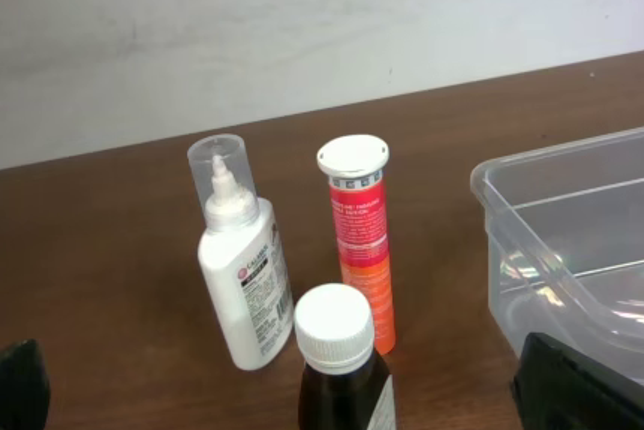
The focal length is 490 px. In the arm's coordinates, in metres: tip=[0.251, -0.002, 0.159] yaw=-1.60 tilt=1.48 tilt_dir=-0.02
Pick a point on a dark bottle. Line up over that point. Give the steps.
Dark bottle: pixel (343, 384)
Where the gripper would land: below the image
Error right in the image ≈ 0.008 m
Error up in the image ≈ 0.053 m
Image right, in the arm's axes = (cos(yaw), sin(yaw)) = (cos(-1.60), sin(-1.60)) = (-0.029, -1.000)
Image up, in the arm's axes = (-sin(yaw), cos(yaw)) = (1.000, -0.029)
Move = error right × image right + error up × image up = 0.008 × (-0.029, -1.000) + 0.053 × (1.000, -0.029) = (0.053, -0.010) m
Target = tip + move = (0.251, -0.002) + (0.053, -0.010) = (0.304, -0.012) m
Distance to move = √(0.053² + (-0.010)²) = 0.054 m
Already lined up (within 0.02 m)? 0.054 ≥ 0.02, so no
